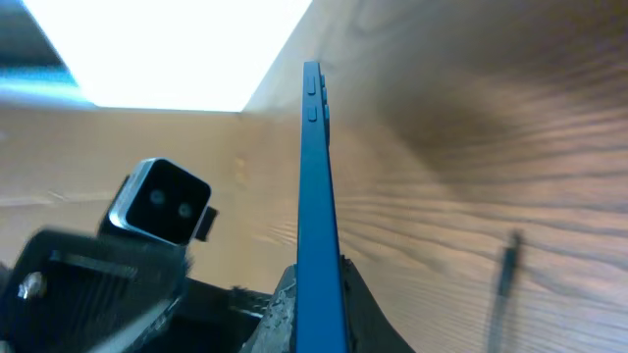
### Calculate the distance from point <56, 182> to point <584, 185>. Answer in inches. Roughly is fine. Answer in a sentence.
As the crow flies, point <56, 182> to point <584, 185> is 36 inches.

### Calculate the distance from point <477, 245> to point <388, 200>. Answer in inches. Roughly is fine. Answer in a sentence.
As the crow flies, point <477, 245> to point <388, 200> is 4 inches.

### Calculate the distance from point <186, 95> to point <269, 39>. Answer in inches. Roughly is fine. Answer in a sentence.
As the crow flies, point <186, 95> to point <269, 39> is 13 inches.

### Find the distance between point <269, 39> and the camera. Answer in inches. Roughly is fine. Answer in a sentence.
Looking through the camera, point <269, 39> is about 21 inches away.

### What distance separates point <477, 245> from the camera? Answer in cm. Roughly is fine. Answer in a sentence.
Point <477, 245> is at a depth of 22 centimeters.

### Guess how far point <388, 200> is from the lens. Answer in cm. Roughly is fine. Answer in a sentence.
From the viewpoint of this photo, point <388, 200> is 30 centimeters away.

